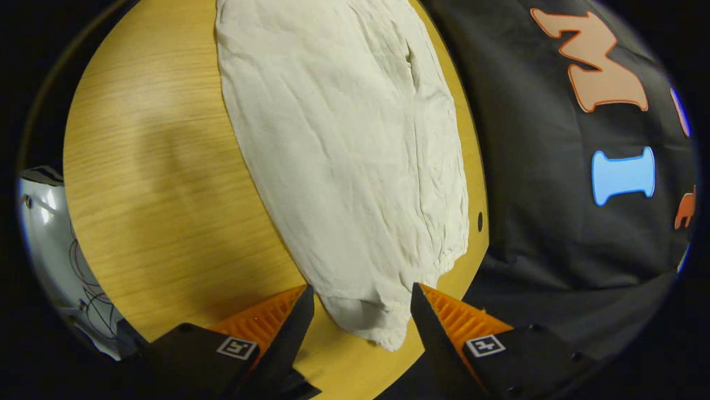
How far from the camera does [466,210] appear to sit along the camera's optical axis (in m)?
0.374

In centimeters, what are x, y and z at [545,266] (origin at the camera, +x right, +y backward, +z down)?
(65.2, -54.0, 27.0)

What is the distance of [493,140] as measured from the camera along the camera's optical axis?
542 millimetres

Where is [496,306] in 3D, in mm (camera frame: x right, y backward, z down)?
(510, -619, 446)

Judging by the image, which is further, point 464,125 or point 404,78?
point 464,125

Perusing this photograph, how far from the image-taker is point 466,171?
0.425 m

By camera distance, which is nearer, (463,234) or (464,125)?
(463,234)

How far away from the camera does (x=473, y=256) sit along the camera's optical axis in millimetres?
467

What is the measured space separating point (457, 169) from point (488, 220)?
371mm

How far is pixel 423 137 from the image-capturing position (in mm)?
255

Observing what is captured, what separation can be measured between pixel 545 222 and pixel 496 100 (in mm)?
438

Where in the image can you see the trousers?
(345, 124)

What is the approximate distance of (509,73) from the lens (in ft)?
1.380

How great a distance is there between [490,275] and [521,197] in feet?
1.240

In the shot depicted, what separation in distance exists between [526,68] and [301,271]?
0.721m

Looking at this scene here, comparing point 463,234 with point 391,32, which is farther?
point 463,234

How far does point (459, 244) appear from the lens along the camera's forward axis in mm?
335

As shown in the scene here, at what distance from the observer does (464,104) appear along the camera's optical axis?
19.54 inches
